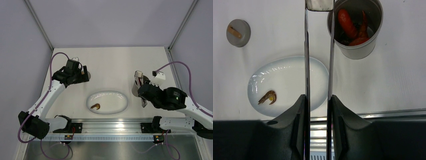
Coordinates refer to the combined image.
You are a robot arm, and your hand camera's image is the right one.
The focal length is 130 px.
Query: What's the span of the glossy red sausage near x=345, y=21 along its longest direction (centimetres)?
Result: I'd guess 7.8 cm.
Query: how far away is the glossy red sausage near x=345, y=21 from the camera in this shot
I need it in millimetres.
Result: Approximately 286 mm.
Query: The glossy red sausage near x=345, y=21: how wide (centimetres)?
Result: Approximately 2.6 cm.
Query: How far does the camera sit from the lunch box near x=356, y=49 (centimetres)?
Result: Maybe 26.7 cm.
